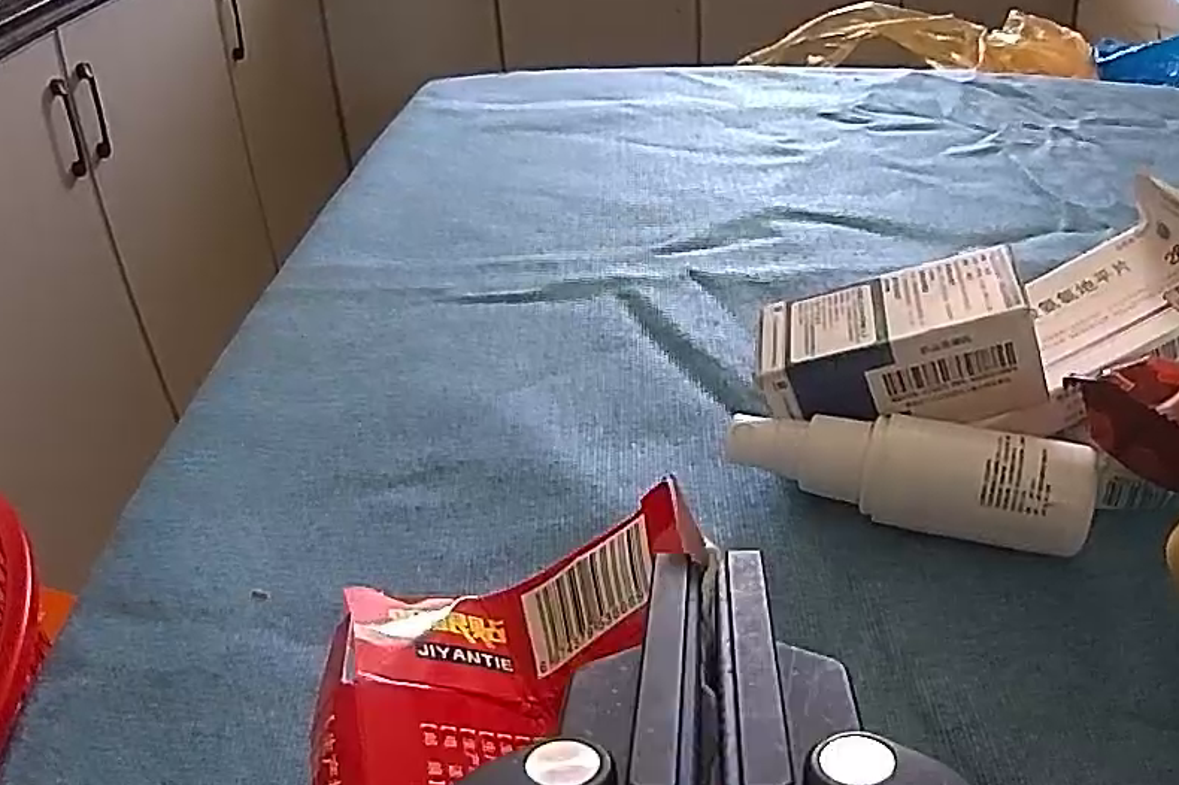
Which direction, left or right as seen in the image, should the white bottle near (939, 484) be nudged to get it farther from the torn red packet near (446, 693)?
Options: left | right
right
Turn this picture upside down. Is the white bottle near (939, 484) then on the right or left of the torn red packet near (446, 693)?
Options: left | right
left
